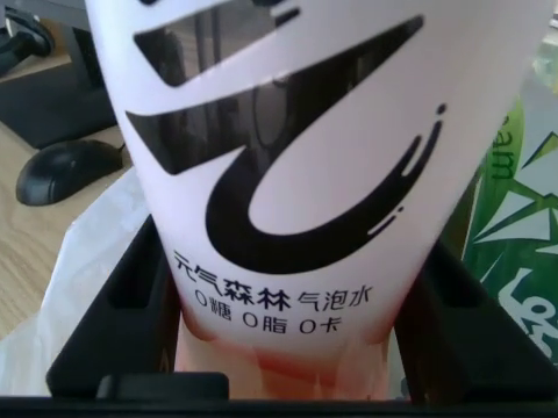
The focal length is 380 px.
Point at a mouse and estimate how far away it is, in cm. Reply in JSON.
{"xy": [71, 163], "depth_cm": 31.1}
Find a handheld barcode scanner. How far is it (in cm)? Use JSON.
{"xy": [481, 373], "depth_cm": 6.8}
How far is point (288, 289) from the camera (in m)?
0.069
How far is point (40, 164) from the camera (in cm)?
30.5
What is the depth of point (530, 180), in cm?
10.9
